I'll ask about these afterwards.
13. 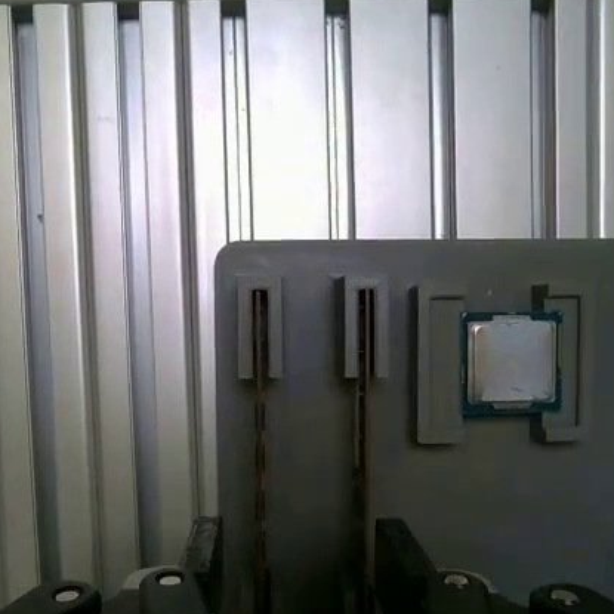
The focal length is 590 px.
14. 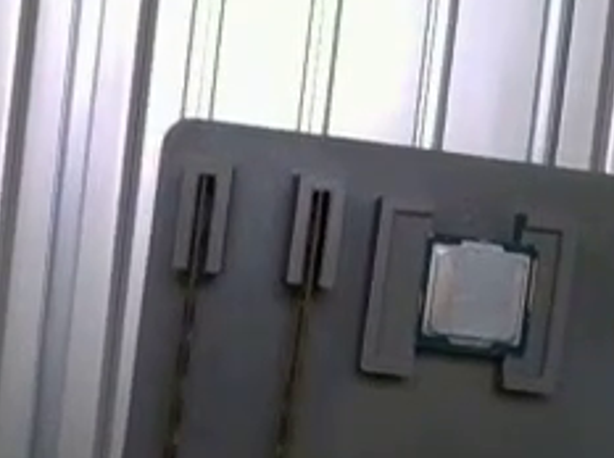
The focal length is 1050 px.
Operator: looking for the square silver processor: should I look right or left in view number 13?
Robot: right
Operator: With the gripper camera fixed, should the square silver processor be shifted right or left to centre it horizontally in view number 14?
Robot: left
